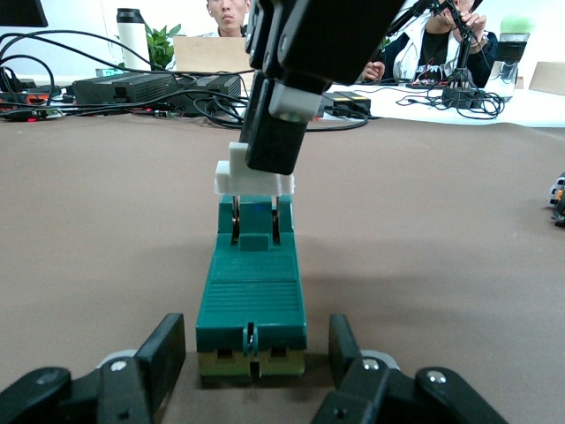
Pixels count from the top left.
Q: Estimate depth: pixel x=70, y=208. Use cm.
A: 28.3
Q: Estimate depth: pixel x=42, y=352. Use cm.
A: 15.3
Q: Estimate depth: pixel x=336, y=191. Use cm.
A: 32.7
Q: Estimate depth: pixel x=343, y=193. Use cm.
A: 32.3
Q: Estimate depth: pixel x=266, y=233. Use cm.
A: 18.7
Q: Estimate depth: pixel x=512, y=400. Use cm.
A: 13.6
